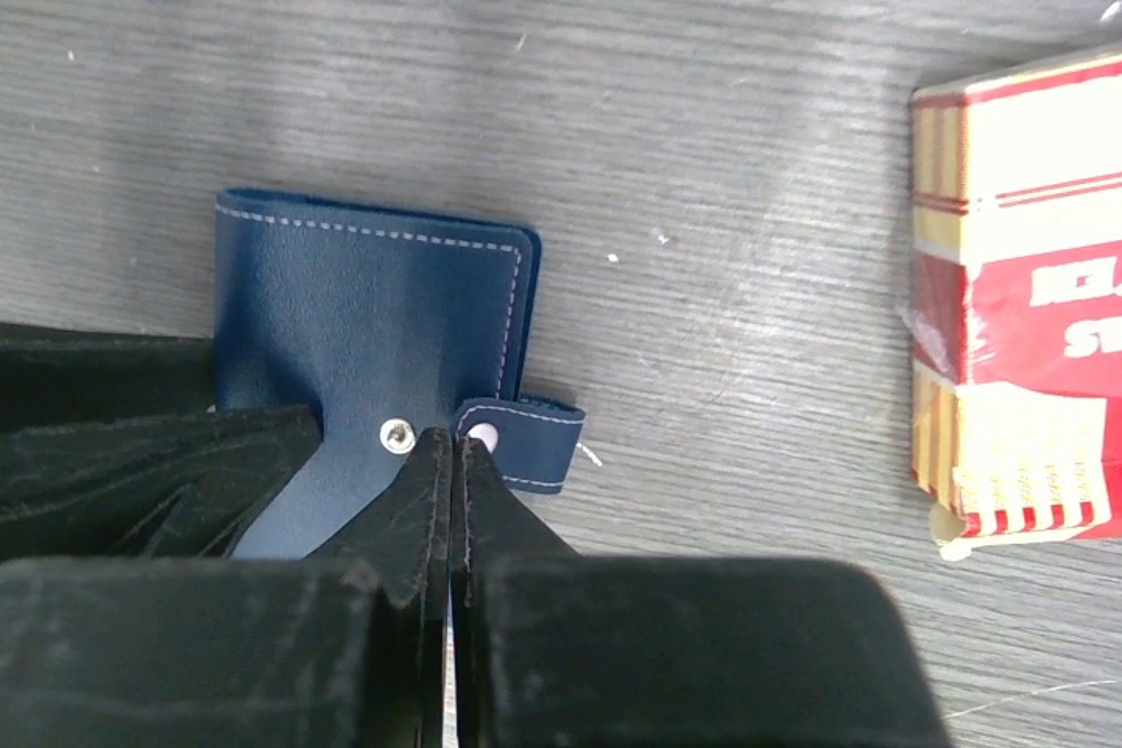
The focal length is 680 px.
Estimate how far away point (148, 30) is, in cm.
15.5
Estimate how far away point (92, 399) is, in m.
0.144
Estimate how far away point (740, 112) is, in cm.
14.4
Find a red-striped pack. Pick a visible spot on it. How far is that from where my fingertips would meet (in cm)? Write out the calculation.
Where the fingertips would meet: pixel (452, 452), depth ≈ 14.9 cm
Red-striped pack: pixel (1016, 298), depth ≈ 13.0 cm
Forward = object depth − fingertip depth = 13.0 − 14.9 = -1.9 cm
Right of the fingertips ≈ 11.0 cm
Down from the fingertips ≈ -3.2 cm
Total distance = √(forward² + right² + down²) = √((-1.9)² + 11.0² + (-3.2)²) = 11.6 cm
